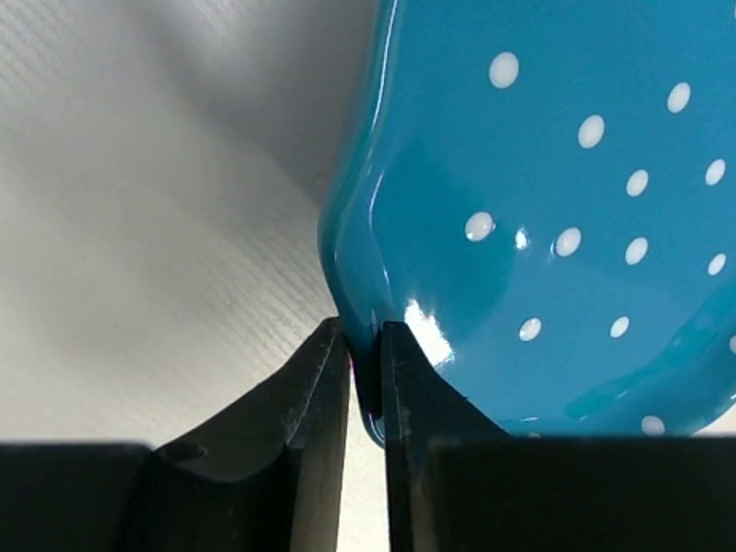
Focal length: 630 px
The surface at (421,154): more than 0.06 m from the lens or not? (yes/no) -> yes
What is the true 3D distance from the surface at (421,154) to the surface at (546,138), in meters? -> 0.032
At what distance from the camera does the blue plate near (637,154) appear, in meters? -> 0.156
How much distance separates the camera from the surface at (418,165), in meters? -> 0.133
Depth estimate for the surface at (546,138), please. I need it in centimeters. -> 14.2
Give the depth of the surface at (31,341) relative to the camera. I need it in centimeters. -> 16.9
